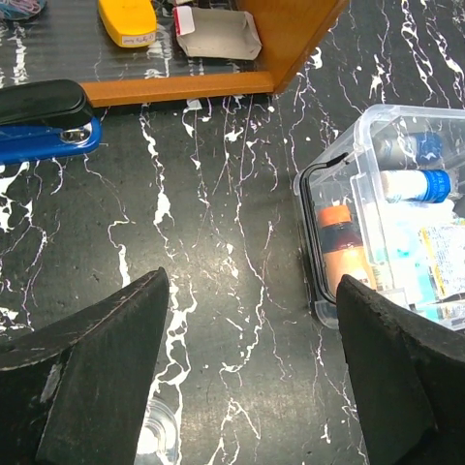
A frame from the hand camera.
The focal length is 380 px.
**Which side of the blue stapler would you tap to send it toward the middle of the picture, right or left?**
Left.

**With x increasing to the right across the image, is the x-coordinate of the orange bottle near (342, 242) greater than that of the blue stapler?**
Yes.

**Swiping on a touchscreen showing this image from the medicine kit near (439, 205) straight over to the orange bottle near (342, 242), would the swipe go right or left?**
Left.

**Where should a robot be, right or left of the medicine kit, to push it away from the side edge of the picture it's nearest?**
Right.

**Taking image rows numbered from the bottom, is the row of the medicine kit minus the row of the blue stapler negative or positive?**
Negative.

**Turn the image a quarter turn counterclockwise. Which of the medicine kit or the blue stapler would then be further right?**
The medicine kit.

